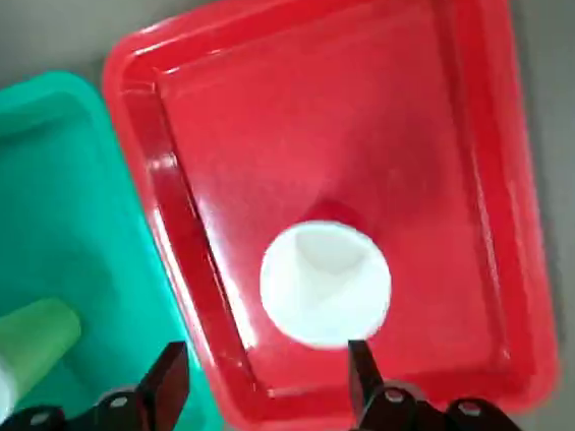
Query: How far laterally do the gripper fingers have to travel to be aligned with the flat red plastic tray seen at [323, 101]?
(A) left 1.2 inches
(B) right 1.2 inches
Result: B
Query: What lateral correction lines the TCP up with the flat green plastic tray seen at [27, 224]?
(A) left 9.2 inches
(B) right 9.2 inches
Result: A
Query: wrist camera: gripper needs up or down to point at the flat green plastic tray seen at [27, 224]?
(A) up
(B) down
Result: A
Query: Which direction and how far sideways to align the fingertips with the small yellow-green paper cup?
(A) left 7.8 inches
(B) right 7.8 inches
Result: A
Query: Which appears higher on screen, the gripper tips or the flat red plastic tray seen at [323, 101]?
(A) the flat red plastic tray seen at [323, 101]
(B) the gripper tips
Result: A
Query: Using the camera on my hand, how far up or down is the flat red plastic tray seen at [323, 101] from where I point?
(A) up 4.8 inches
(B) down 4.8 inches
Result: A
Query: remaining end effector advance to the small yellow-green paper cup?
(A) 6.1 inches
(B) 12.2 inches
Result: A
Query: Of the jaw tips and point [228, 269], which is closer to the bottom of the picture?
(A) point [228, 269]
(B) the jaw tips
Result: B
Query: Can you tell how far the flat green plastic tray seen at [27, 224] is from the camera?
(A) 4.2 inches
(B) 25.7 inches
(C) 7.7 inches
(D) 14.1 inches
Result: D
